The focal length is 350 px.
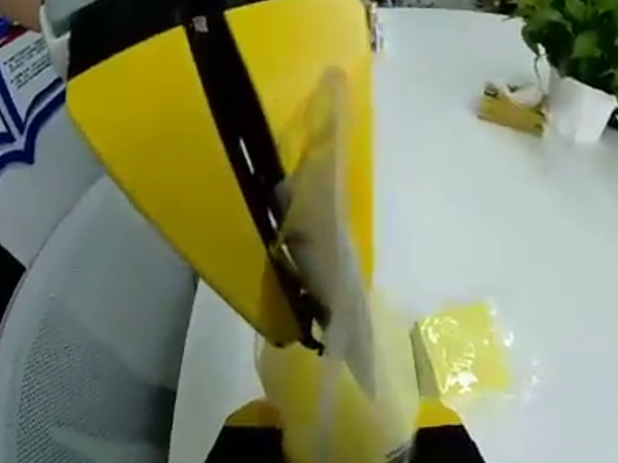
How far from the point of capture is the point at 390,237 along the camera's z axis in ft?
1.378

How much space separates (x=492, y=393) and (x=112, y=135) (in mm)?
344

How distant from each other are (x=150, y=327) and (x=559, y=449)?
449 millimetres

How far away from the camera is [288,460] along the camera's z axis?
6.7 cm

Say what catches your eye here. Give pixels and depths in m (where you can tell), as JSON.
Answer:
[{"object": "potted plant", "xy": [600, 48], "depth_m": 0.352}, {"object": "yellow silicone block", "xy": [339, 396]}, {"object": "white mesh chair", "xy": [81, 396]}, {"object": "white table", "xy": [605, 247], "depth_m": 0.351}]

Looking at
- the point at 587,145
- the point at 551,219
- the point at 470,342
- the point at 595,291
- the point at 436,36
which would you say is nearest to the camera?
the point at 470,342

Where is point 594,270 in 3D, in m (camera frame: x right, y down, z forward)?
(0.364, 0.048, 0.332)

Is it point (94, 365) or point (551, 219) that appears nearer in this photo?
point (94, 365)

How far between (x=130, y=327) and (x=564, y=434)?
1.513ft

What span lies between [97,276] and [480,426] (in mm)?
404

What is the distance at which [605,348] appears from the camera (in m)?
0.262

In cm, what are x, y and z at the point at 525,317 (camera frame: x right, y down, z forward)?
(23.1, 9.3, 31.3)

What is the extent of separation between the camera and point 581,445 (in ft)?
0.670

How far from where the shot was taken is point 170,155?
0.055 meters

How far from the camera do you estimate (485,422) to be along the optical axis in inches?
9.86

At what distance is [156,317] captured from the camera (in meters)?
0.371

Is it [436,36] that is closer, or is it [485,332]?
[485,332]

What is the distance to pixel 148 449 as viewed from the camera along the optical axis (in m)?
0.300
